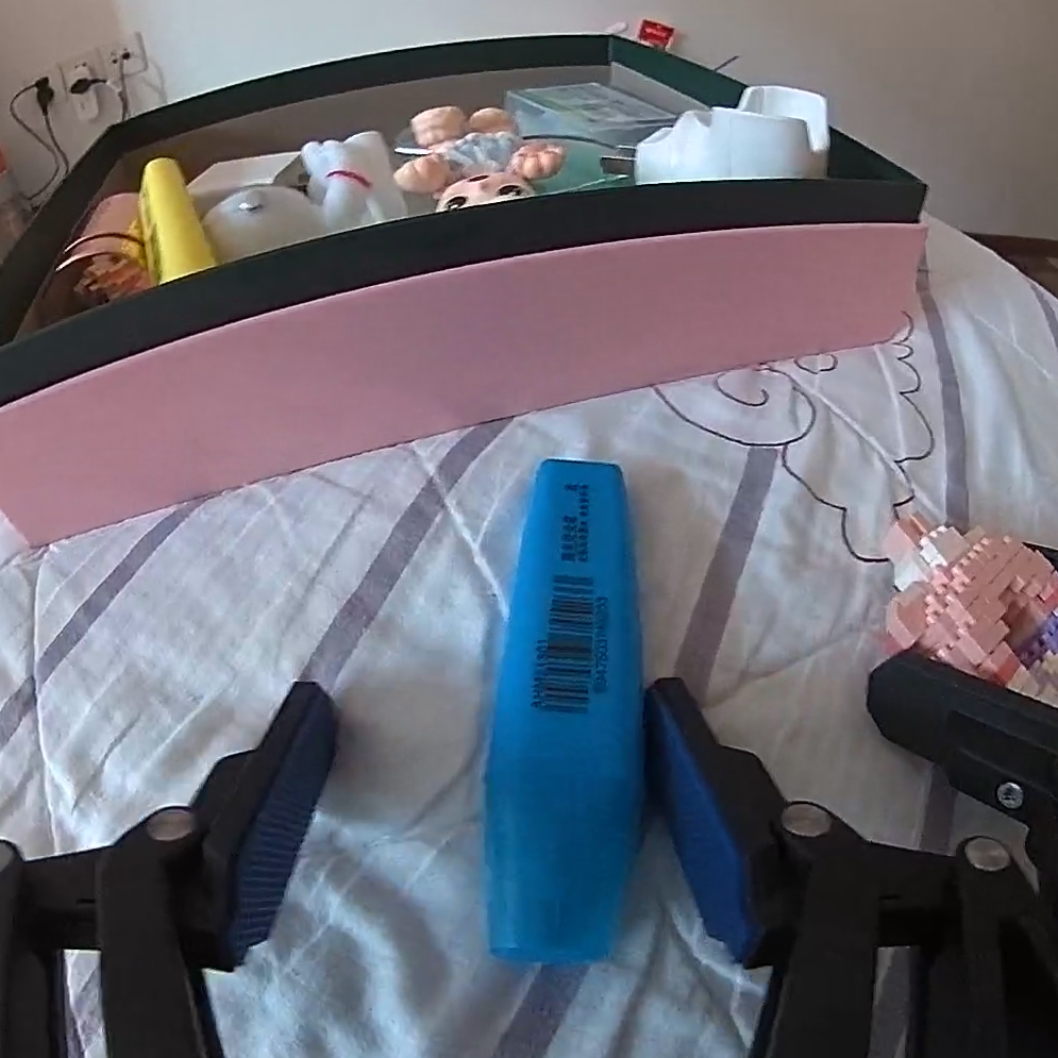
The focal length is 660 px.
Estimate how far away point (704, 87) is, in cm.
23.2
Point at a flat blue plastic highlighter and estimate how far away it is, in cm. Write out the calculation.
Pixel: (567, 716)
Opposite edges: (490, 712), (642, 712)
Size in pixels = 642 - 490 = 152 px
True size ≈ 2.6 cm
Distance from the camera = focal length × true size / size in pixels = 660 × 2.6 / 152 = 11.3 cm
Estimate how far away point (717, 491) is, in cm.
14.8
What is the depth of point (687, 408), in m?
0.167
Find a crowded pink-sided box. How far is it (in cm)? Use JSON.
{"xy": [455, 349], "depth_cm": 14.8}
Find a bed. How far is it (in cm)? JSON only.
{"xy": [72, 657], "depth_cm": 12.8}
